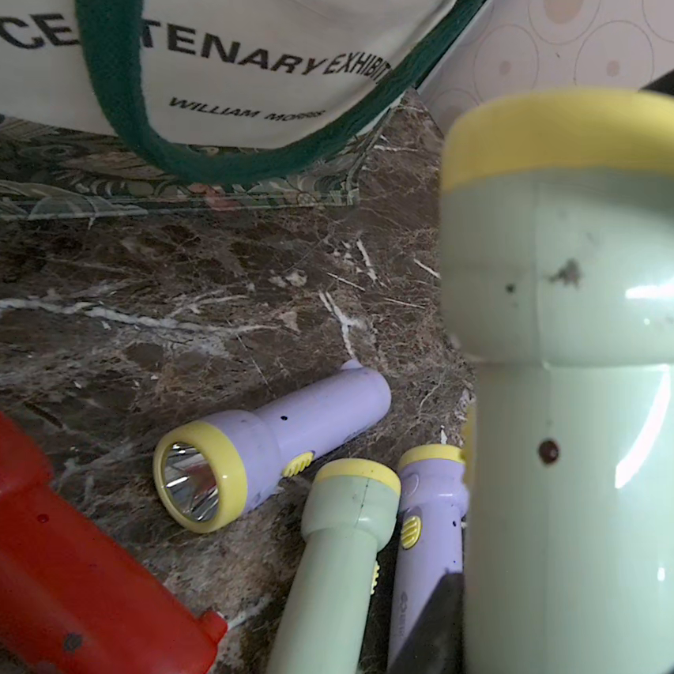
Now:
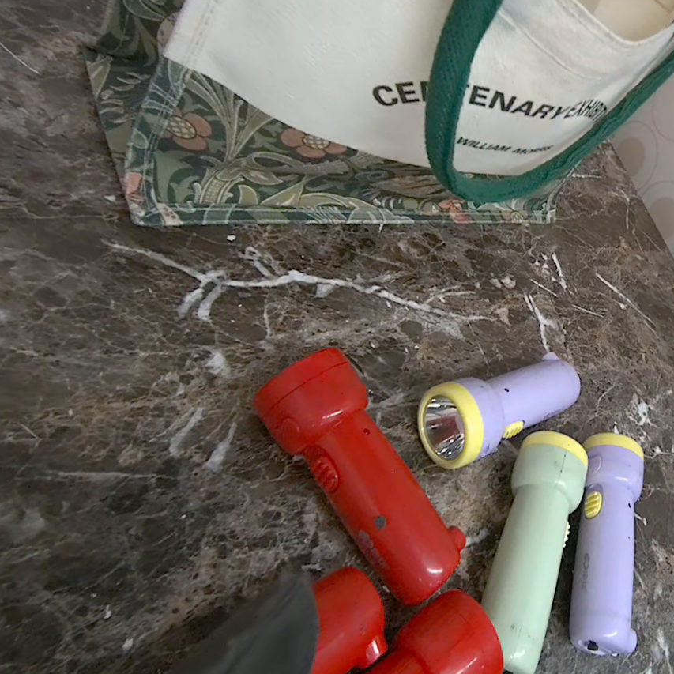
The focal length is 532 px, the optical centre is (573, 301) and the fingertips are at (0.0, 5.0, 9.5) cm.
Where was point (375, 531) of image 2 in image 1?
[67, 655]
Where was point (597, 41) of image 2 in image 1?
out of view
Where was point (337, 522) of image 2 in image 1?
[7, 654]
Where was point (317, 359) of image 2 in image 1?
out of view
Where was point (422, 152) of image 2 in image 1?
[101, 117]
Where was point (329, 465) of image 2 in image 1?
out of view
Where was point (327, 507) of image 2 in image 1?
out of view
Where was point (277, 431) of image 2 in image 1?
out of view
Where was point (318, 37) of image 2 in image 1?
out of view
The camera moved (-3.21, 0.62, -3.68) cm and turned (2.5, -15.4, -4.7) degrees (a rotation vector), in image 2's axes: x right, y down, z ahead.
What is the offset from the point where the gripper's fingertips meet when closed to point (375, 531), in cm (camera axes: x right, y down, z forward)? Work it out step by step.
Match in image 1: (67, 655)
Lens distortion: small
Corrected for the turn = (67, 655) rotated by (-2.5, 15.4, 4.7) degrees = (258, 588)
Shift in x = 258 - 375 = -117 px
Pixels from centre = 258 - 573 = -315 px
Depth = (focal length × move right - pixels from centre × move ahead) / shift = (532 × (-3.21) - (-315) × (-3.68)) / (-117) = (-1707.72 - 1159.2) / (-117) = -2866.92 / (-117) = 24.5 cm
Right of the camera ≈ -9.1 cm
Down from the camera ≈ 9.9 cm
From the fingertips = (right, down, depth) - fingertips = (-9.1, 9.9, 24.5) - (0.0, 5.0, 9.5) = (-9.1, 4.9, 15.0) cm
Between the fingers? no
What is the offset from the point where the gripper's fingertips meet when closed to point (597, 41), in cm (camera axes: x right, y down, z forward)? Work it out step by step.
Match in image 1: out of view, so can't triangulate
Estimated depth ≈ 25.1 cm
Right of the camera ≈ 1.2 cm
Down from the camera ≈ -11.5 cm
From the fingertips = (right, down, depth) - fingertips = (1.2, -11.5, 25.1) - (0.0, 5.0, 9.5) = (1.2, -16.5, 15.6) cm
Between the fingers? no
